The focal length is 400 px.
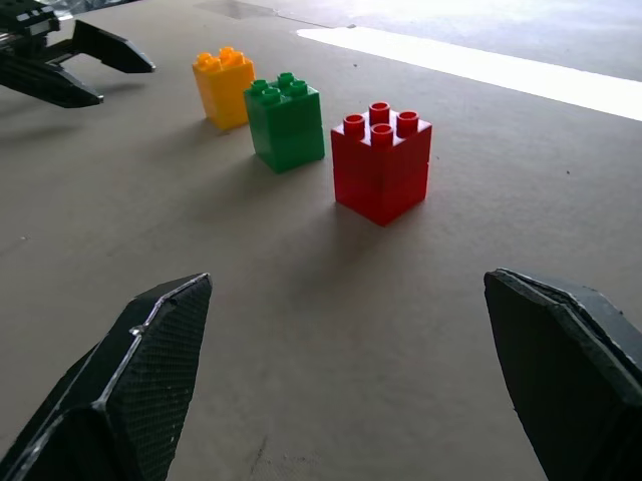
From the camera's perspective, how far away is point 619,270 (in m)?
0.141

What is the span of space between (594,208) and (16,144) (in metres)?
0.349

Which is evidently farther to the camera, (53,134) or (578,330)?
(53,134)

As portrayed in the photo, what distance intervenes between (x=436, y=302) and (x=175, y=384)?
0.094 m

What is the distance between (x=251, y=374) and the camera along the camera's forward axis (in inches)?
4.96

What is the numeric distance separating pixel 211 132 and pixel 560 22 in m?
0.331

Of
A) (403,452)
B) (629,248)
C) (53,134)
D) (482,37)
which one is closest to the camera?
(403,452)

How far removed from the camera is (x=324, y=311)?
14.2 cm

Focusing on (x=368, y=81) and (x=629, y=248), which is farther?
(x=368, y=81)

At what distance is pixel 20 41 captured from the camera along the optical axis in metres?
0.292

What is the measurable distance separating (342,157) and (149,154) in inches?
5.38

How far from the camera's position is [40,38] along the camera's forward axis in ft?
0.998

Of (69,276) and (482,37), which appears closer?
(69,276)

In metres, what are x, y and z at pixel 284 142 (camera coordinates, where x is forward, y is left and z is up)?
(0.212, 0.016, 0.052)

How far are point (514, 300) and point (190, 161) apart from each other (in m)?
0.202

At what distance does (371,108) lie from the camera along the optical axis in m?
0.171

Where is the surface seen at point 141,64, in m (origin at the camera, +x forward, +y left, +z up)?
(0.337, 0.149, 0.151)

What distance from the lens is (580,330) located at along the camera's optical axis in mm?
66

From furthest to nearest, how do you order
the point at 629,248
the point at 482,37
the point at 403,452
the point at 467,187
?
the point at 482,37, the point at 467,187, the point at 629,248, the point at 403,452

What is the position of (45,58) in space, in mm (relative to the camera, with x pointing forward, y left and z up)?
(312, 215, 145)

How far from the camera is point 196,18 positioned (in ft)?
1.609

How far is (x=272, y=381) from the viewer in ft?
0.405

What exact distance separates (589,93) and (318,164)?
0.582 feet
